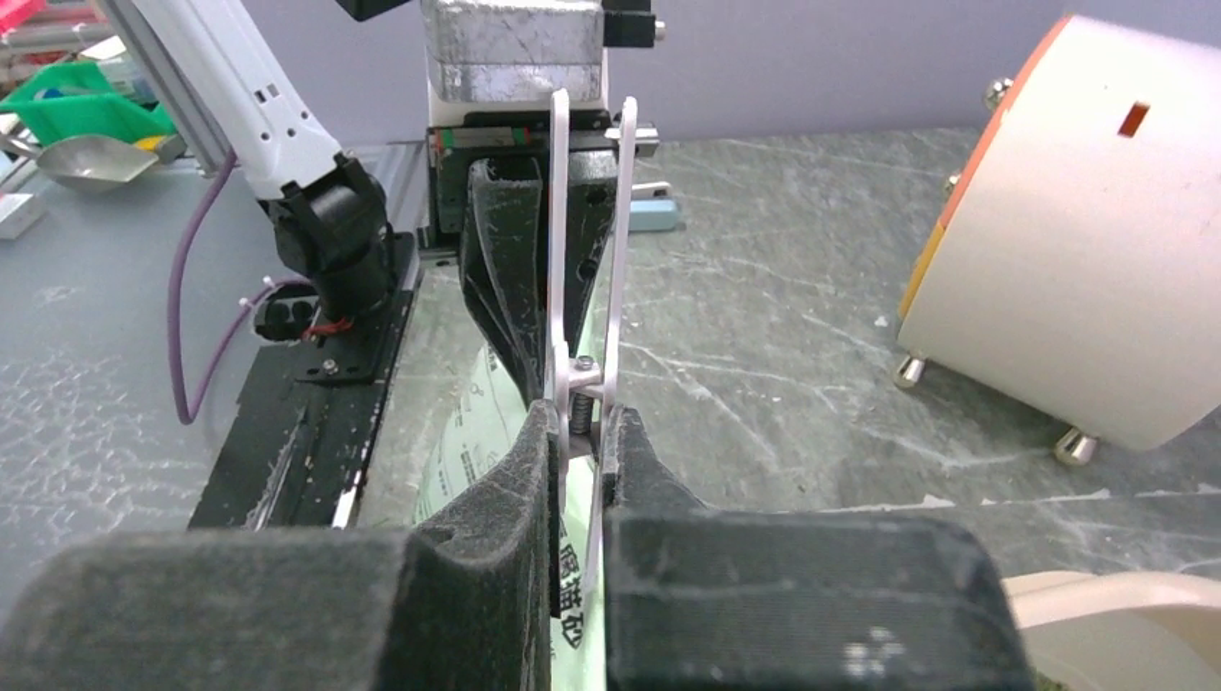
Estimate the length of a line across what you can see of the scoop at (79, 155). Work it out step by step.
Real span ≈ 6.8 cm
Edges: (79, 136), (79, 190)
Span in the image = 190 - 136 = 54 px
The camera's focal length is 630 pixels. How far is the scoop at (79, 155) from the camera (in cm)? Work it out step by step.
Distance = focal length * real span / span in the image = 630 * 6.8 / 54 = 79.3 cm
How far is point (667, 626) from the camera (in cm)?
3.1
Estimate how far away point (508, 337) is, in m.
0.256
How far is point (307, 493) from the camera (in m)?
0.470
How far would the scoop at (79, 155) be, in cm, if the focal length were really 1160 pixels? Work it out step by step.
Distance = focal length * real span / span in the image = 1160 * 6.8 / 54 = 146.1 cm
